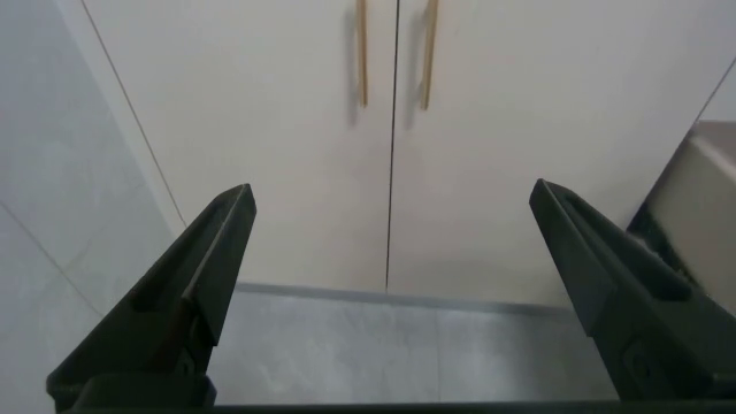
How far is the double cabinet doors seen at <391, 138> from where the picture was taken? 22.1 inches
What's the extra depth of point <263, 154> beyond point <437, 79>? 4.2 inches
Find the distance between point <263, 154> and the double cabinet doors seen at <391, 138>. 8.2 inches
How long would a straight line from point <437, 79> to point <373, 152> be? 5.7 inches
